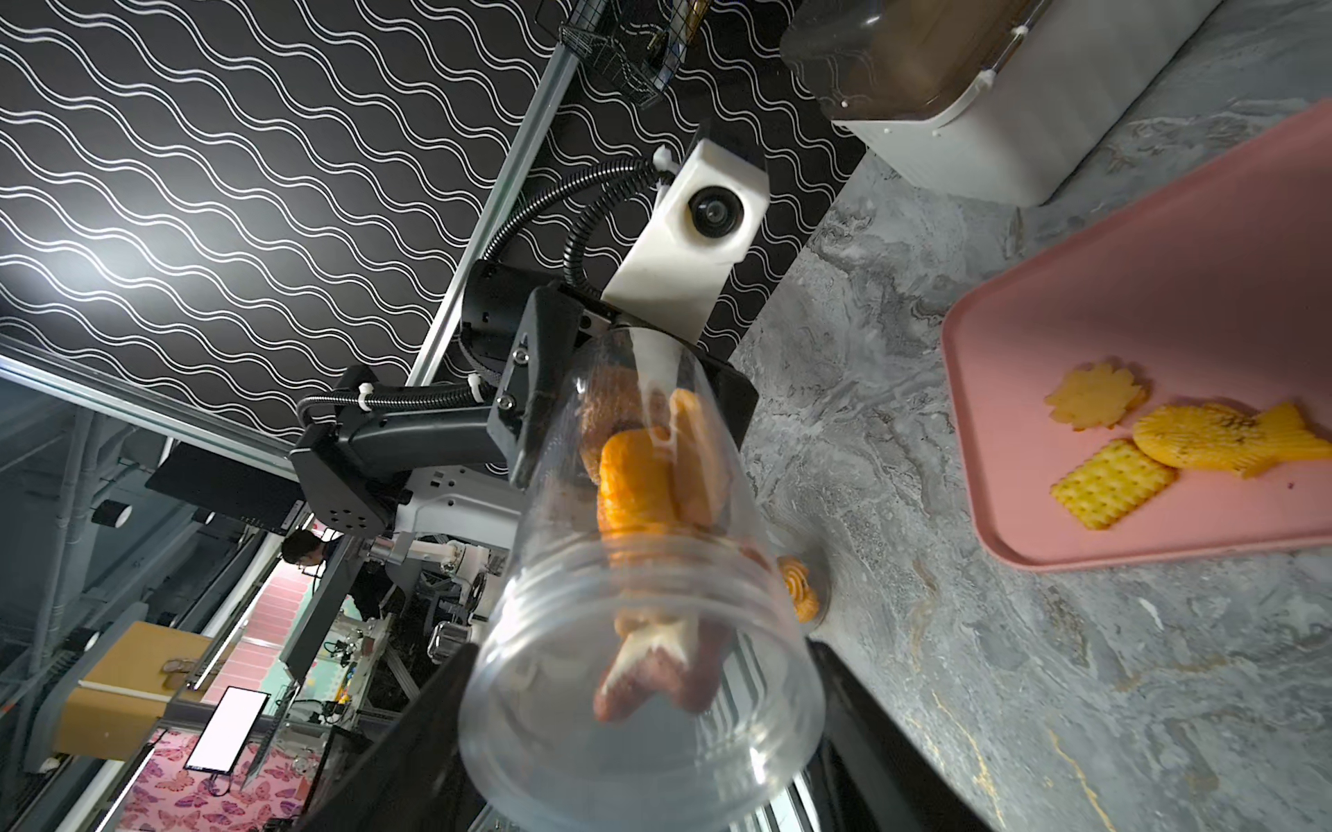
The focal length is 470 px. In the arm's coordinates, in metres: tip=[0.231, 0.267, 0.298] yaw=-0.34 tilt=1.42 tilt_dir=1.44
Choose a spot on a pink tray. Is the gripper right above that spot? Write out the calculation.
Pink tray: pixel (1190, 290)
Spot straight below the gripper: (649, 672)
Offset right in the image ~ 0.165 m
Offset up in the image ~ 0.215 m
Image right, in the arm's axes = (cos(yaw), sin(yaw)) = (cos(-0.34), sin(-0.34)) = (0.943, -0.333)
Image up, in the arm's axes = (-sin(yaw), cos(yaw)) = (0.333, 0.943)
Move = offset right * image right + offset up * image up = 0.165 * (0.943, -0.333) + 0.215 * (0.333, 0.943) = (0.227, 0.148) m
Goal = tip + move = (0.231, 0.267) + (0.227, 0.148) = (0.458, 0.415) m
Length of the move = sqrt(0.227**2 + 0.148**2) = 0.271 m
Lined up (within 0.02 m)? 0.271 >= 0.02, so no
